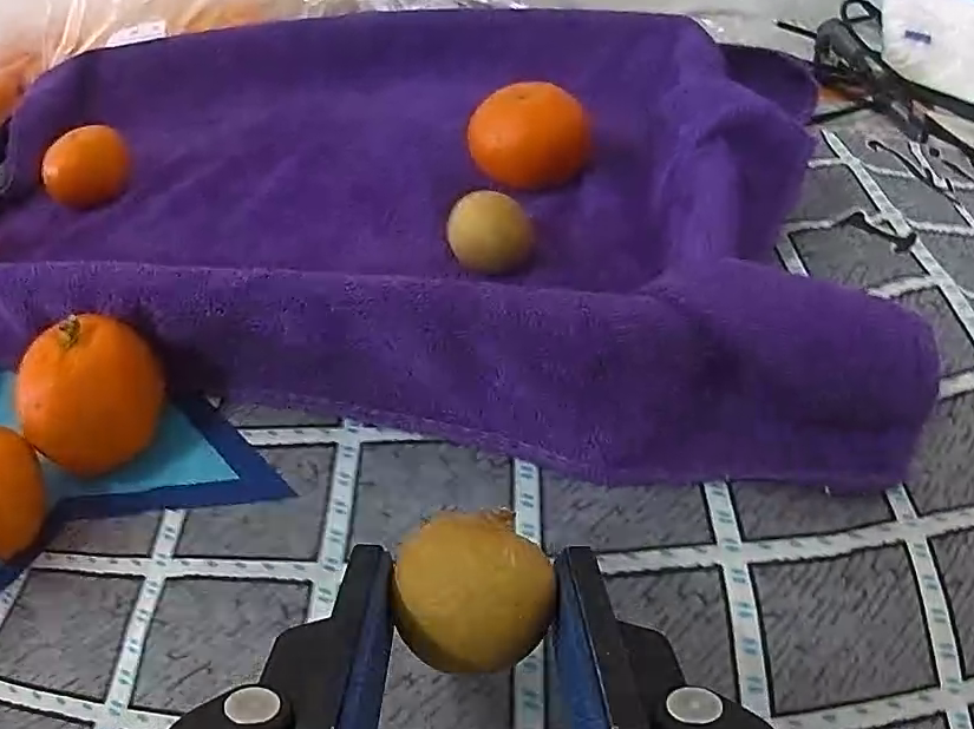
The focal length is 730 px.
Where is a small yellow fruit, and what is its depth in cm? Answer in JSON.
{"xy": [474, 608], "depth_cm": 10.3}
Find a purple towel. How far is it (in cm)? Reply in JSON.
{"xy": [341, 171], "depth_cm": 26.3}
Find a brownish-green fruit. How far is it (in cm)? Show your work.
Position in the image: (491, 230)
Edge pixels: (445, 232), (534, 232)
Apparent span = 534 − 445 = 89 px
Real span ≈ 2.5 cm
Depth = focal length × real span ÷ apparent span = 730 × 2.5 ÷ 89 = 20.5 cm
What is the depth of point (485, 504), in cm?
15.9
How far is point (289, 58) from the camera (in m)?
0.32
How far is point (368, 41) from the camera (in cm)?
31.4
